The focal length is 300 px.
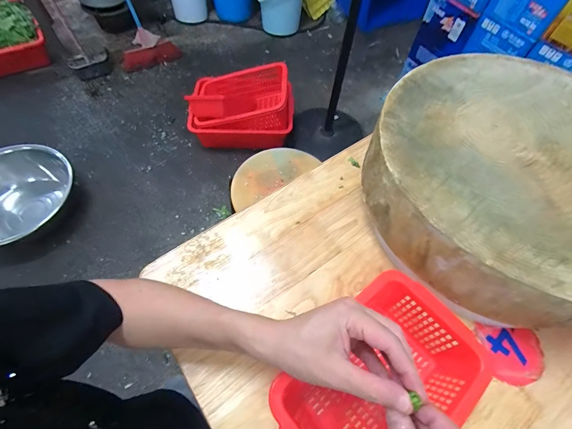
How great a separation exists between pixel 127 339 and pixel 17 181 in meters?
1.467

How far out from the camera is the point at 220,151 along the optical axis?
5.165 ft

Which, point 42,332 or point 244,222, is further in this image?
point 244,222

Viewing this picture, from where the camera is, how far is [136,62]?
186.5 centimetres

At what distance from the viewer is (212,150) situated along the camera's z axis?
5.159ft

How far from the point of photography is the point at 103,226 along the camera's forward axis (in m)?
1.353

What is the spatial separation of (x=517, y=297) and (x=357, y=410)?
0.760 feet

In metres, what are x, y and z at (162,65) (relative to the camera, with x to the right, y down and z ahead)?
(-0.779, -0.940, 1.876)

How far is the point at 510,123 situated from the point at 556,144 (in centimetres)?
6.4

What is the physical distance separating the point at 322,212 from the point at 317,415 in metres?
0.295

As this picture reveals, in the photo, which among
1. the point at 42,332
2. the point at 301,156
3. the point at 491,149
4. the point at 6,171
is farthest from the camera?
the point at 6,171

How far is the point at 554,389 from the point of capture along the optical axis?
1.304ft

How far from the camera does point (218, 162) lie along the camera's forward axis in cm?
152.6

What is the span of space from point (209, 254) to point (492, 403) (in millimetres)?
440

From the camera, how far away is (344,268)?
46.9cm

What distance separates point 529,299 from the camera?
1.064 feet

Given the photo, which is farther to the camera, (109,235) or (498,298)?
(109,235)

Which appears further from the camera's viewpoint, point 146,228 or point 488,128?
point 146,228

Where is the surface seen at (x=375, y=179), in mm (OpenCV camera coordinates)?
(128, -50, 424)

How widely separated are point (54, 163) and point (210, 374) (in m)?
1.507

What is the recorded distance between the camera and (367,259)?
0.477 m

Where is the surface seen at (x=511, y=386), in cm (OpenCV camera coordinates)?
(30.1, 23.0, 39.7)

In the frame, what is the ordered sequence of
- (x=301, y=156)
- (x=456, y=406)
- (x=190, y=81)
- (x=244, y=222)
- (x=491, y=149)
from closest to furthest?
(x=456, y=406), (x=491, y=149), (x=244, y=222), (x=301, y=156), (x=190, y=81)
